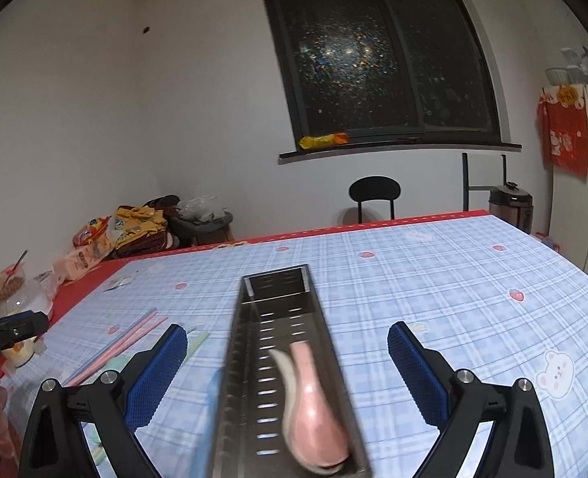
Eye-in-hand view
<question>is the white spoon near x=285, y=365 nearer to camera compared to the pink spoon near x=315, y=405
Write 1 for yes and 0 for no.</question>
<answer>0</answer>
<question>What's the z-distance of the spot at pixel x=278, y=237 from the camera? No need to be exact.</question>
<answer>60 cm</answer>
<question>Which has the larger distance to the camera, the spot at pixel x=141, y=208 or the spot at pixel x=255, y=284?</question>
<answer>the spot at pixel x=141, y=208</answer>
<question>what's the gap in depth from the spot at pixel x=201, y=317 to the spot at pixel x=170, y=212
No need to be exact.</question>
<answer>75 cm</answer>
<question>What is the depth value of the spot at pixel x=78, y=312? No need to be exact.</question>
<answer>38 cm</answer>
